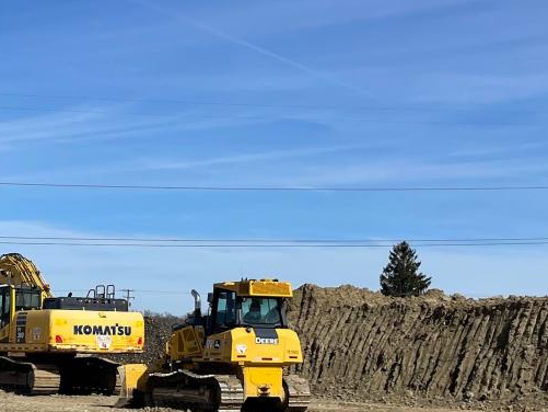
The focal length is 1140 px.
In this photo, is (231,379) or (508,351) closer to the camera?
(231,379)

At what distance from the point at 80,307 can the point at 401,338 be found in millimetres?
13078

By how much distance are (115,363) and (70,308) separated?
210cm

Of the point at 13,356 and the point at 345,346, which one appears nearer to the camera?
the point at 13,356

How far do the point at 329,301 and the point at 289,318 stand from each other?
1612 mm

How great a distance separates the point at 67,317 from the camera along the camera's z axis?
30.3 meters

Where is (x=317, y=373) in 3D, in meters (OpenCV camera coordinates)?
(1.51, 5.89, 40.35)

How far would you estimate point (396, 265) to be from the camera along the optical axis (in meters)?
64.9

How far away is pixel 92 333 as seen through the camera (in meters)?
30.6

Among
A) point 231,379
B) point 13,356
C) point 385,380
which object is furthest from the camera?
point 385,380

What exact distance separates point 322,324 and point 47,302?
13.3 metres

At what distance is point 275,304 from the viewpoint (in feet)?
87.6

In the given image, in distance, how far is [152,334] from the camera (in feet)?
178

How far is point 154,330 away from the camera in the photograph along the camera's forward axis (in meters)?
54.9

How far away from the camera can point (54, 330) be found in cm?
3013

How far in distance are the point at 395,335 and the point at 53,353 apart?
1364 cm

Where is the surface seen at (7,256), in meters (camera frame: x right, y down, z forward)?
(-8.10, 1.55, 33.84)

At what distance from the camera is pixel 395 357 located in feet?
127

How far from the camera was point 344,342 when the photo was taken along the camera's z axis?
134ft

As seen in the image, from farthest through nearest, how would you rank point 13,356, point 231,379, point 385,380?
point 385,380 > point 13,356 > point 231,379

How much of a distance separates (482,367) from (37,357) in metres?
13.9

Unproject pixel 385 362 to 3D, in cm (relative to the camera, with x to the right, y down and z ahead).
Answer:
(370, 527, 3887)
